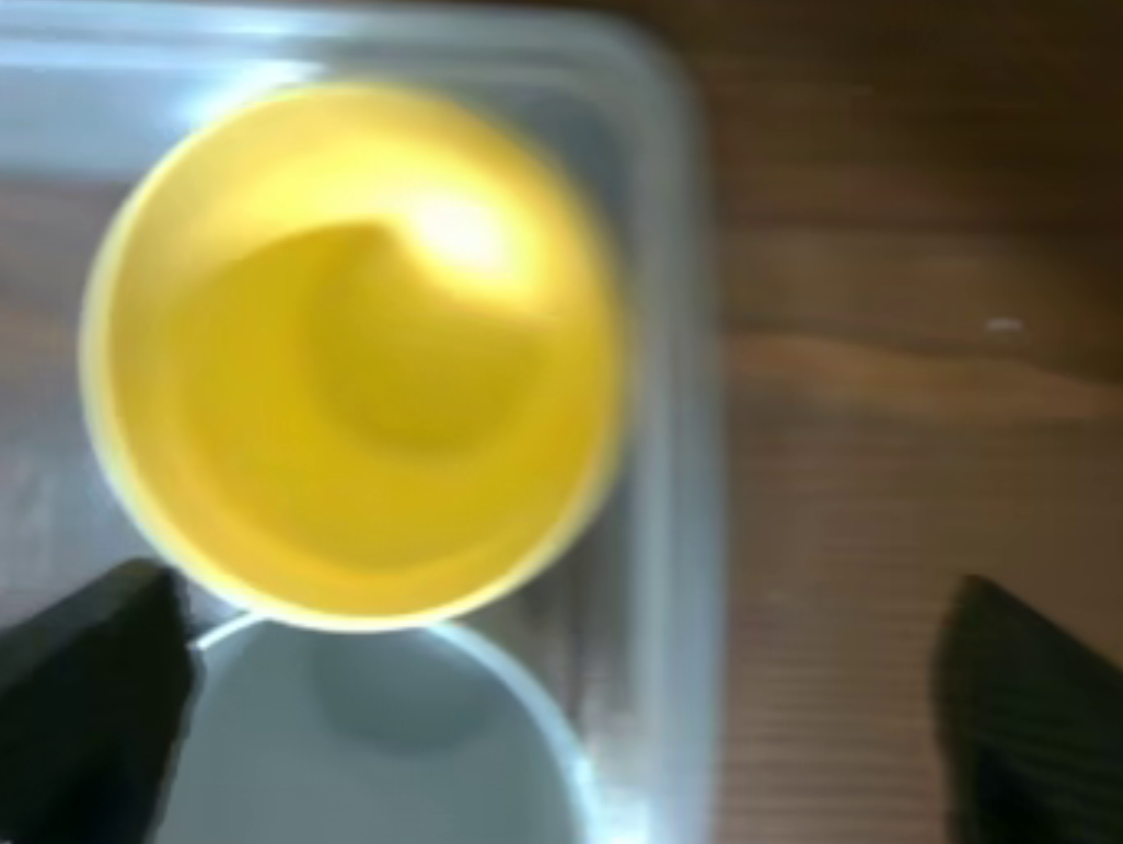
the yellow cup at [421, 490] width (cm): 7.7
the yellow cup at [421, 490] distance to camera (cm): 17.0
